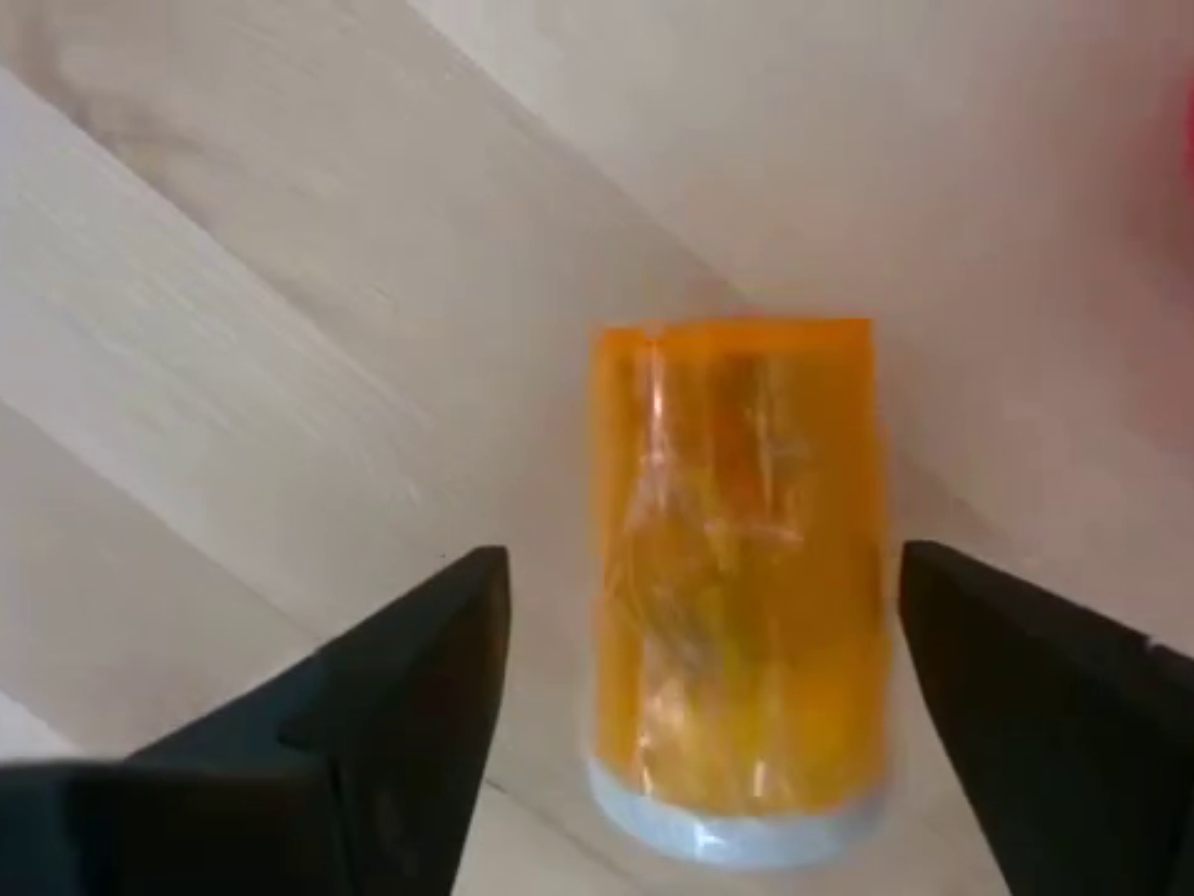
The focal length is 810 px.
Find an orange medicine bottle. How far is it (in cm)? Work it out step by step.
Pixel: (737, 586)
Edge pixels: (600, 593), (884, 593)
Size in pixels = 884 - 600 = 284 px
Physical size ≈ 3.7 cm
Depth = focal length * physical size / size in pixels = 810 * 3.7 / 284 = 10.6 cm
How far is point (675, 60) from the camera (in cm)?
12.4
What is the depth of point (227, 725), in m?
0.062
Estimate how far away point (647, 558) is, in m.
0.104
